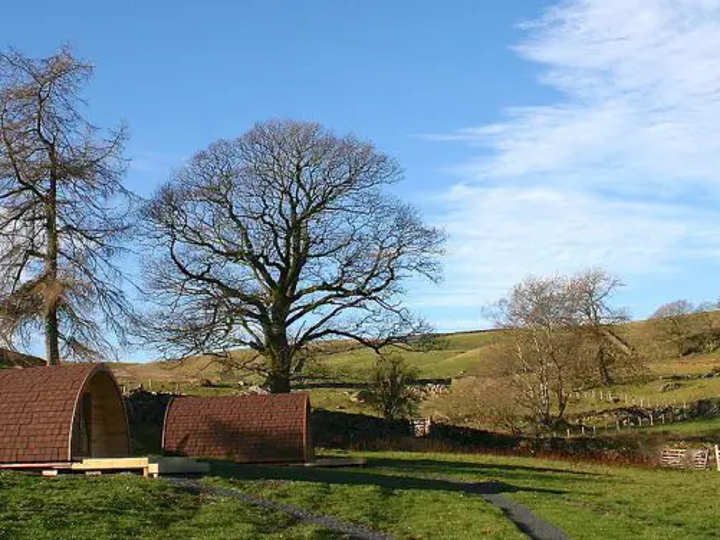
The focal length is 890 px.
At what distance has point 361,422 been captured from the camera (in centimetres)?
4857

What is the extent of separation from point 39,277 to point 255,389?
2056cm

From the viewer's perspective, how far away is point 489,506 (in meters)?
20.5

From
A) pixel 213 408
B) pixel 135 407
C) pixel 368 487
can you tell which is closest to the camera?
pixel 368 487

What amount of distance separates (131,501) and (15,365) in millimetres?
28664

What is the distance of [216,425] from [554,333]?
27.8m

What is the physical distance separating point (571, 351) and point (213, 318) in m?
24.2

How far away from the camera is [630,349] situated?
76.8 m

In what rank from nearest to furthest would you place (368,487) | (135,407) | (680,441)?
1. (368,487)
2. (135,407)
3. (680,441)

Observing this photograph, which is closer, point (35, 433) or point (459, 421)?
point (35, 433)

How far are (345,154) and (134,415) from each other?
636 inches

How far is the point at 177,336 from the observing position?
4157 centimetres

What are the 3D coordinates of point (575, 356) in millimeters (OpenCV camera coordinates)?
(13620, 5494, 55745)

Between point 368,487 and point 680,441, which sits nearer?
point 368,487

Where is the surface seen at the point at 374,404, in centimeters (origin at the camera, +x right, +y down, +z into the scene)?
(86, 799, 5271)

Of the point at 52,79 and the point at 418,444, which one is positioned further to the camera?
the point at 418,444

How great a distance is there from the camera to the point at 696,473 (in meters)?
40.4

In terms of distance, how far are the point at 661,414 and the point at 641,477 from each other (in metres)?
30.8

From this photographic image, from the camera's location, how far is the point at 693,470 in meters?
42.5

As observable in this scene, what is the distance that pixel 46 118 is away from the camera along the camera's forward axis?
33.3 m

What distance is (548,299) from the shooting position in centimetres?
5417

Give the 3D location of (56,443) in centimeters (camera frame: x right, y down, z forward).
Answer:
(-782, 447, 2307)

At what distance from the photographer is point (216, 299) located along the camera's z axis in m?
41.8
